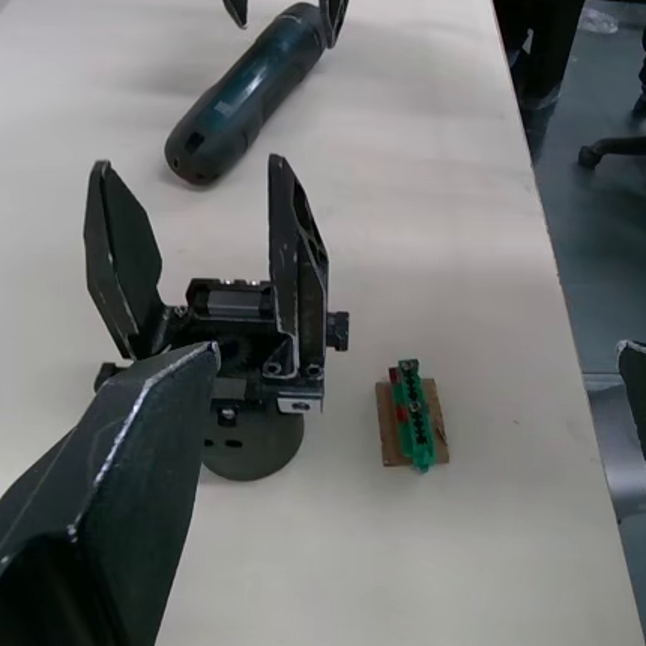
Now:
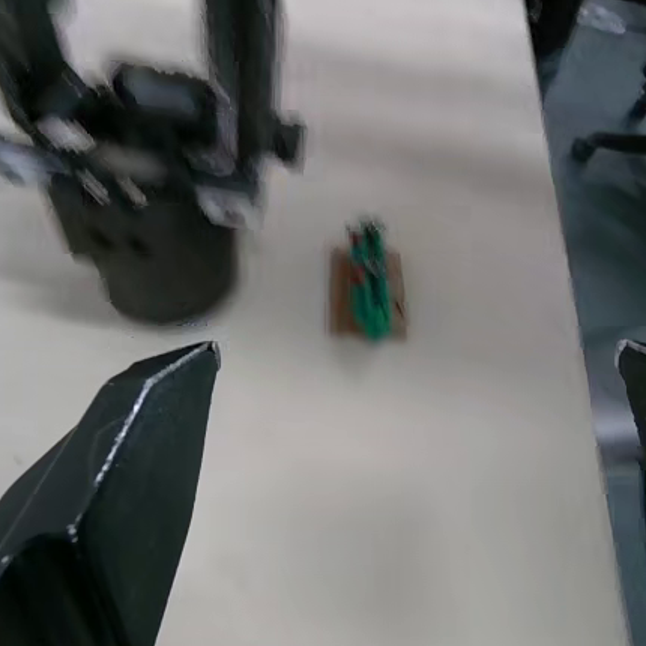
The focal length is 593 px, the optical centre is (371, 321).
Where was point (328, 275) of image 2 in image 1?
[375, 410]
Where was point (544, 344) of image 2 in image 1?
[568, 452]
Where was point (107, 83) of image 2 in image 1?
[186, 302]
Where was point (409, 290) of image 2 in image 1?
[445, 415]
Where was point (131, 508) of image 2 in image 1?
on the gripper
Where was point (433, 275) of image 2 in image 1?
[464, 397]
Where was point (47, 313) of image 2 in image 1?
hidden
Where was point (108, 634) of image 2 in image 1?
on the gripper
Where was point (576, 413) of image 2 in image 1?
[601, 516]
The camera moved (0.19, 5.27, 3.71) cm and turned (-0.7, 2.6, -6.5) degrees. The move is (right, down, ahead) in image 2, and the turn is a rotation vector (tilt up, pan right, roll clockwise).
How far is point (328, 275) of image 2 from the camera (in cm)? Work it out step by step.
In image 1: (375, 410)
Lens distortion: small
With the camera's turn undone = (375, 410) rotated by (0.7, -2.6, 6.5) degrees = (338, 401)
Disparity in y = 401 − 275 = 126 px
Pixels from centre = 401 − 321 = 80 px
Depth = (focal length × move down − pixels from centre × move ahead) ÷ disparity = (593 × 5.27 − 80 × 3.71) ÷ 126 = (3125.11 − 296.8) ÷ 126 = 2828.31 ÷ 126 = 22.4 cm
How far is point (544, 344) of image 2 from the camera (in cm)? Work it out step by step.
In image 1: (568, 452)
Lens distortion: small
With the camera's turn undone = (568, 452) rotated by (0.7, -2.6, 6.5) degrees = (523, 462)
Disparity in y = 462 − 344 = 118 px
Pixels from centre = 462 − 321 = 141 px
Depth = (focal length × move down − pixels from centre × move ahead) ÷ disparity = (593 × 5.27 − 141 × 3.71) ÷ 118 = (3125.11 − 523.11) ÷ 118 = 2602 ÷ 118 = 22.1 cm
